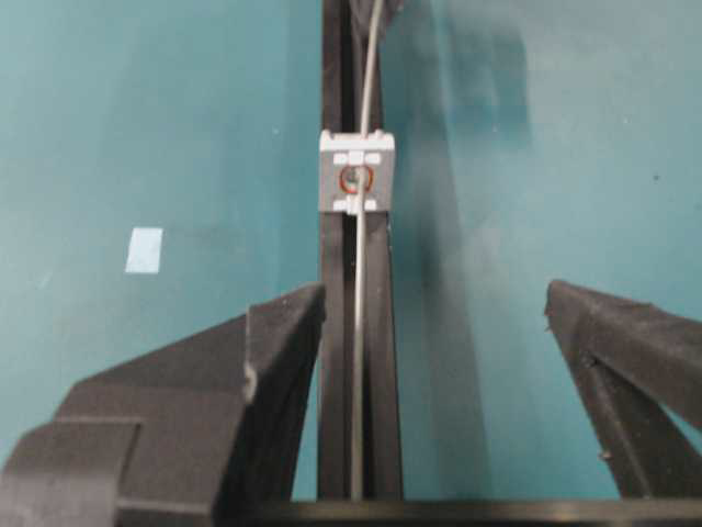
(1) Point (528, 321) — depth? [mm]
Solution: 228 millimeters
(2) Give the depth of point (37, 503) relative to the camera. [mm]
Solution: 66 millimeters
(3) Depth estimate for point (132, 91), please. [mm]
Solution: 283 millimeters
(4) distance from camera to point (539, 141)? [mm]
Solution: 270 millimeters
